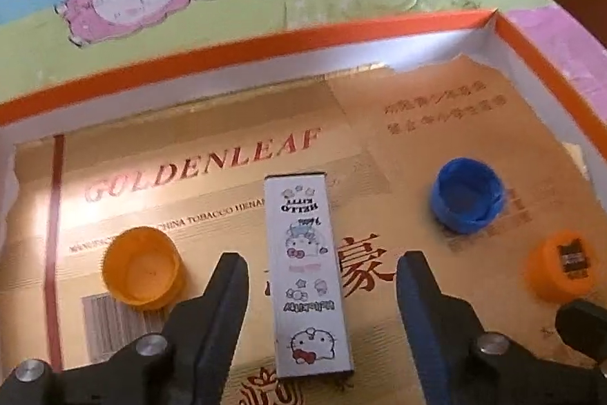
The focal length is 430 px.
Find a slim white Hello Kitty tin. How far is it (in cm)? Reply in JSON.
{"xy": [308, 305], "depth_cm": 13.4}
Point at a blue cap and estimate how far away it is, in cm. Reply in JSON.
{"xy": [469, 195], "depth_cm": 17.2}
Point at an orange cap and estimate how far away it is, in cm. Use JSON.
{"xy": [561, 270], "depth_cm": 14.5}
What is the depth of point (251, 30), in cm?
26.1
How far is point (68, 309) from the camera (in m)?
0.136
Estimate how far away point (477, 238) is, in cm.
16.6
